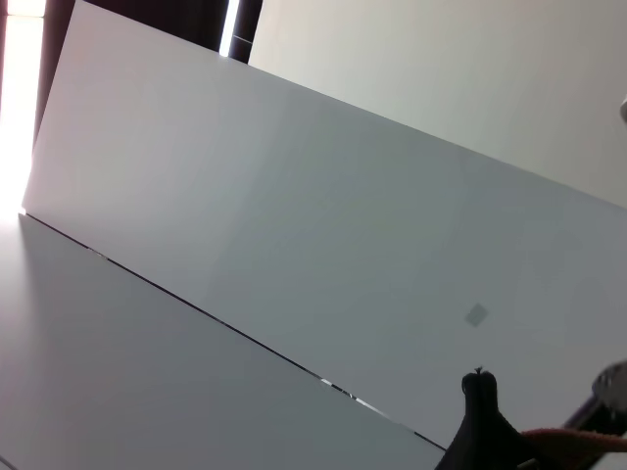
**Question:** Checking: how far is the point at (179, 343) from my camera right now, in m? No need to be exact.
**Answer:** That's 0.87 m.

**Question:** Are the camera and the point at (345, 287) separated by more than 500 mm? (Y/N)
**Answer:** Y.

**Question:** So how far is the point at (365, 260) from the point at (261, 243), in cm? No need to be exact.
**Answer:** That's roughly 17 cm.

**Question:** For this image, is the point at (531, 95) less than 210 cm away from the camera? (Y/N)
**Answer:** Y.

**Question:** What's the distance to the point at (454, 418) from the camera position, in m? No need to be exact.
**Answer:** The depth is 0.83 m.

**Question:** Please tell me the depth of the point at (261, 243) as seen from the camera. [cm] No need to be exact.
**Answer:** 92 cm, roughly.

